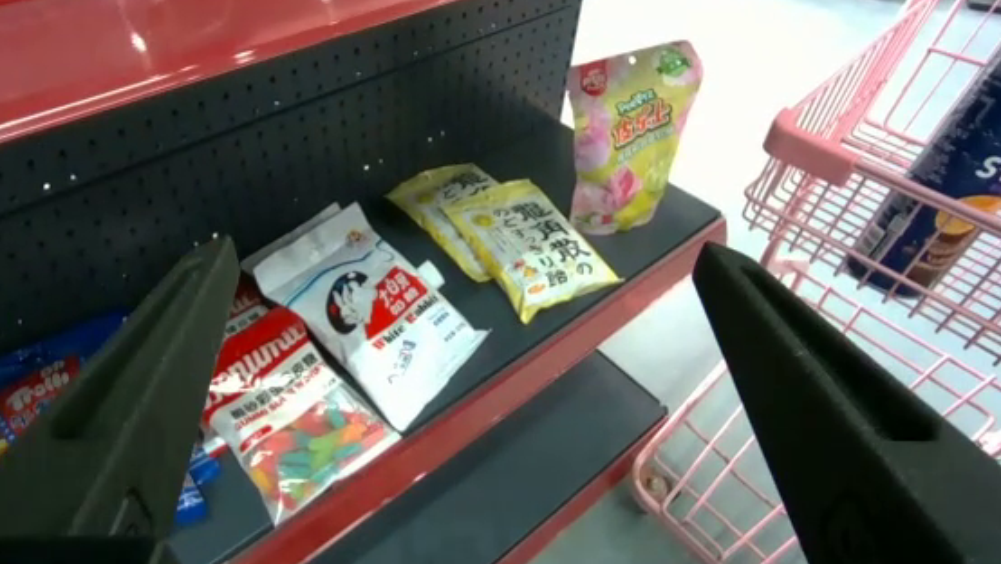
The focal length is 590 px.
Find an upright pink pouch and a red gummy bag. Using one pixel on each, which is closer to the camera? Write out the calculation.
Upright pink pouch: pixel (631, 111), depth ≈ 63.3 cm
Red gummy bag: pixel (291, 431), depth ≈ 50.1 cm
Compare the depths: 50.1 < 63.3
Answer: red gummy bag
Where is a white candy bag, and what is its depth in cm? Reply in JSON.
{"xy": [373, 313], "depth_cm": 56.8}
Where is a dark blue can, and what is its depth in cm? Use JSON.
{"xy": [933, 221], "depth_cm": 46.7}
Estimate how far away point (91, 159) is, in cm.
50.9
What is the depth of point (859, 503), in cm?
8.0
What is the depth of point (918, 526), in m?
0.070
